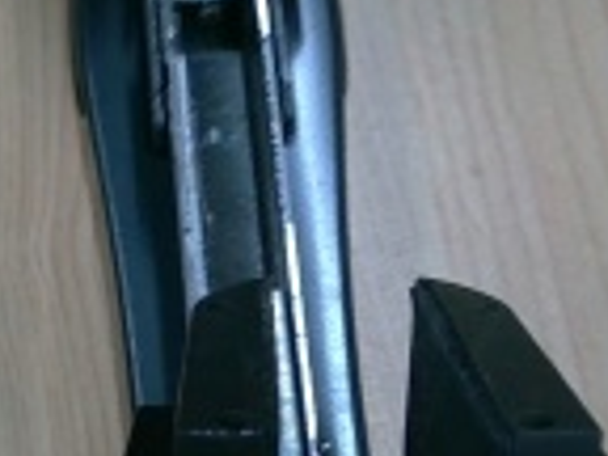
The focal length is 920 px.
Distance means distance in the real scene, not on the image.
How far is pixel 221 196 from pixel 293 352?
0.091 ft

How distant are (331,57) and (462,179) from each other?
36 mm

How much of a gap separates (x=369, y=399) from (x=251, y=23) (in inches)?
2.78

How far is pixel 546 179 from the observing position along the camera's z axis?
0.19 metres

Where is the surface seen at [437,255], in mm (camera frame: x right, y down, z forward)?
(26, 6, 182)

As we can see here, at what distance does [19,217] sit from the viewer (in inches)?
7.01

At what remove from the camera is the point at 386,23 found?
7.81 inches

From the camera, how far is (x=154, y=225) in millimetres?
161

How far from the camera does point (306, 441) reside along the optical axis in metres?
0.14

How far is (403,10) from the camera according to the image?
200mm

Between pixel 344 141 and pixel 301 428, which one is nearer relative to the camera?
pixel 301 428

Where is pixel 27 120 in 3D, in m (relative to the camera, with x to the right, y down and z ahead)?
(-0.056, -0.022, 0.185)

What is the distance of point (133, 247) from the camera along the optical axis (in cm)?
16.1

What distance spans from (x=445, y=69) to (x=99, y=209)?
0.253 feet

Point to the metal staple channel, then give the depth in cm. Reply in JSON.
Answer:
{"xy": [217, 111], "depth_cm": 15.2}

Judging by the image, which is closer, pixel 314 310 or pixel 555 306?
pixel 314 310

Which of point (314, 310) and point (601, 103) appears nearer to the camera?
point (314, 310)

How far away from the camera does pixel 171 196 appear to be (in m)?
0.16
